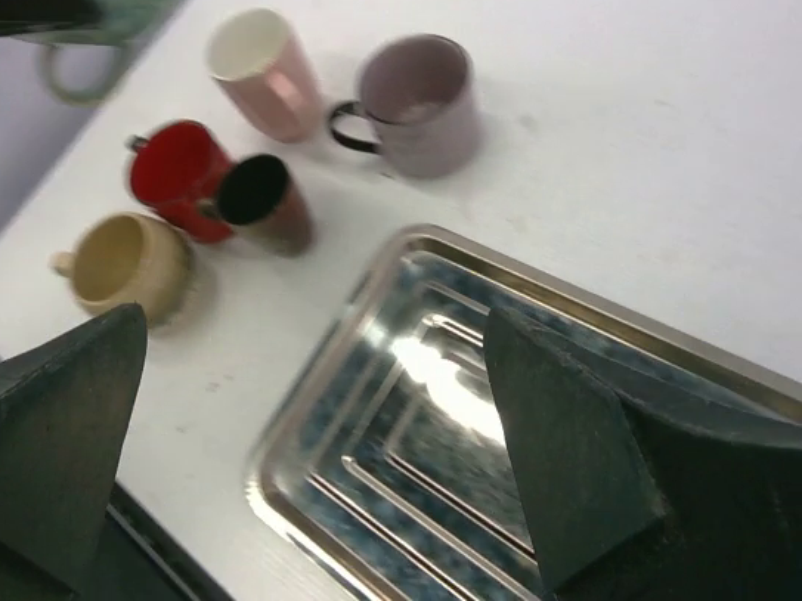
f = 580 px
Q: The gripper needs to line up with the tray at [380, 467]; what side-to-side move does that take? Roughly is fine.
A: It comes to 4 centimetres right.
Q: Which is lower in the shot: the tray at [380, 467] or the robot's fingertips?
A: In the shot, the tray at [380, 467] appears lower than the robot's fingertips.
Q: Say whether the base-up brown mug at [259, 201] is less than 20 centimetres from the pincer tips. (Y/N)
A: N
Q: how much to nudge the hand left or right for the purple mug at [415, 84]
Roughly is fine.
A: Something like 8 centimetres right.
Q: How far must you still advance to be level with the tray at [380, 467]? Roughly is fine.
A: About 6 centimetres along the axis.
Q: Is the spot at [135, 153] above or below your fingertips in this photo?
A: In the photo, the spot at [135, 153] is above the fingertips.
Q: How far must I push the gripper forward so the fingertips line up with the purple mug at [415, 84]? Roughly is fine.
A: 35 centimetres along the approach axis.
